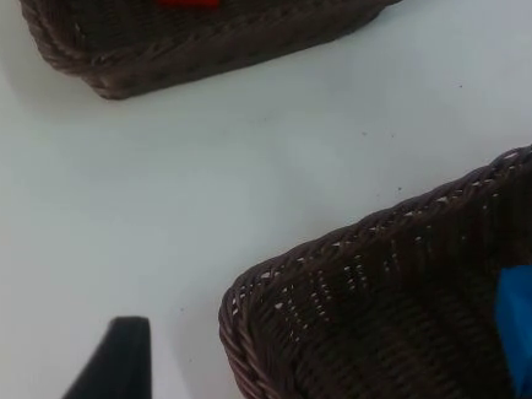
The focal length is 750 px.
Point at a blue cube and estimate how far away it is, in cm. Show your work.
Pixel: (528, 289)
Endpoints: (527, 265), (527, 395)
Size in the image = 395 - 265 = 130 px
True size ≈ 6.8 cm
Depth = focal length · true size / size in the image = 750 · 6.8 / 130 = 39.2 cm
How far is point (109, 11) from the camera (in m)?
0.58
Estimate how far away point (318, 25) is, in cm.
54.0
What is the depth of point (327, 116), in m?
0.54
